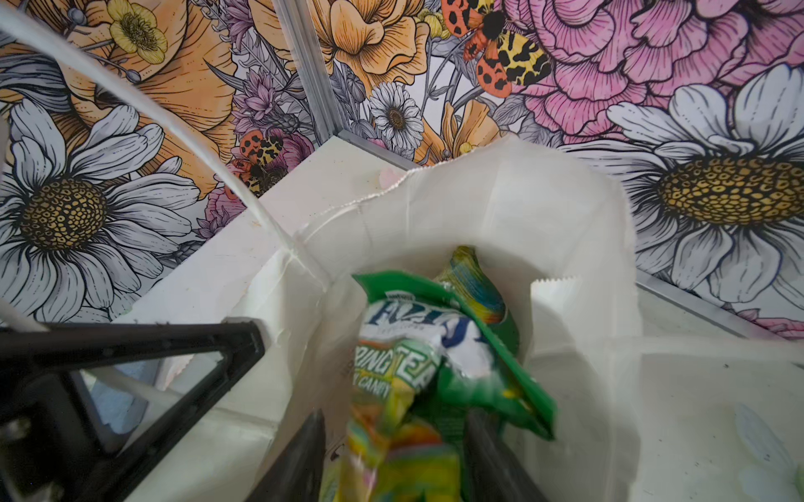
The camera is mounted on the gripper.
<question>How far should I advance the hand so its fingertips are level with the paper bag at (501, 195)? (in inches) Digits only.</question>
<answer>3.9</answer>
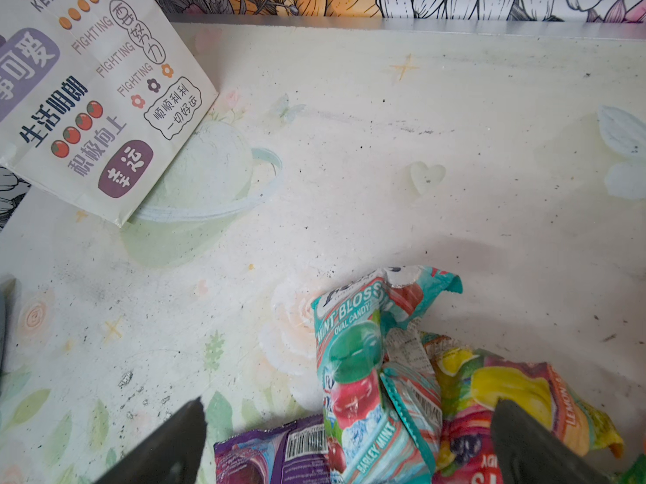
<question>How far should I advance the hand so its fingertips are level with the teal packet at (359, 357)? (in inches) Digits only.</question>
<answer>2.6</answer>
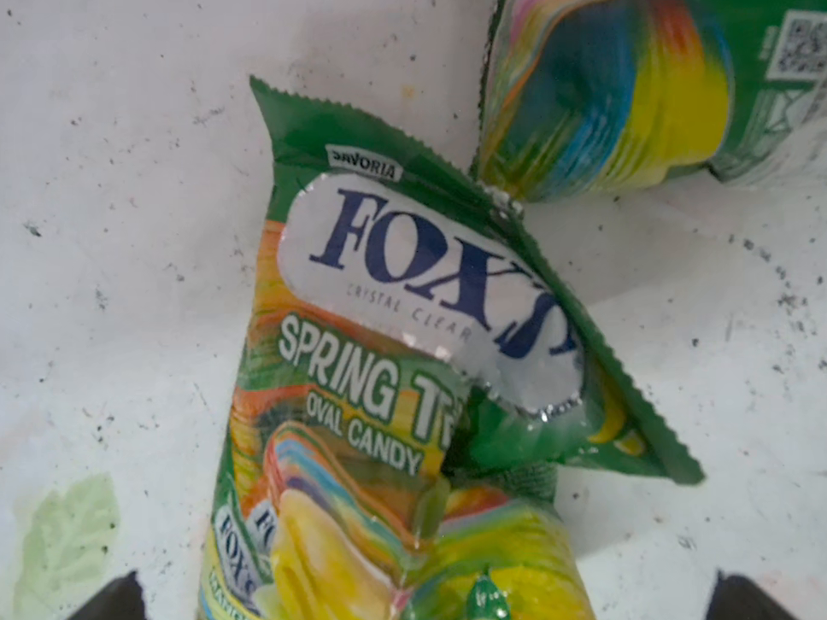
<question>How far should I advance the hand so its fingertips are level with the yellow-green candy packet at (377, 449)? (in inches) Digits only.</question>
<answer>1.3</answer>
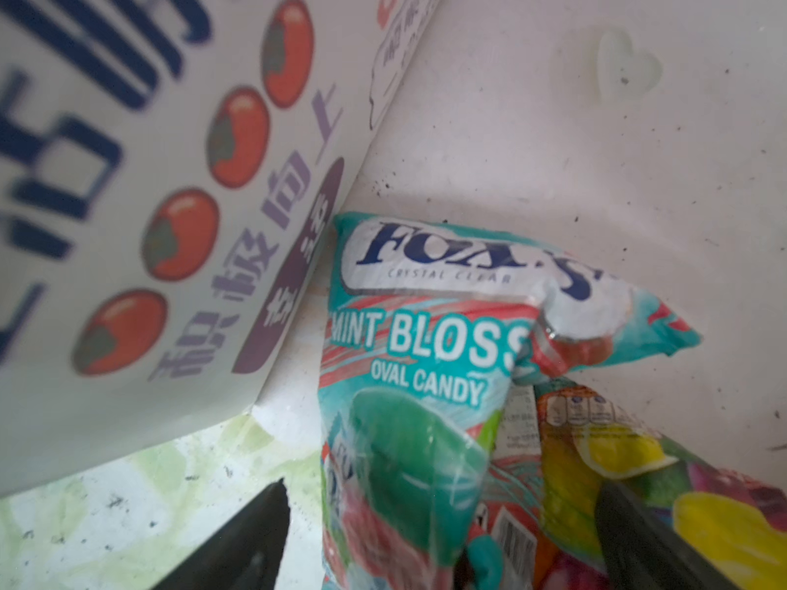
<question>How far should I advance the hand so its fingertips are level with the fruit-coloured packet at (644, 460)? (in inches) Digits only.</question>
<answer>0.5</answer>
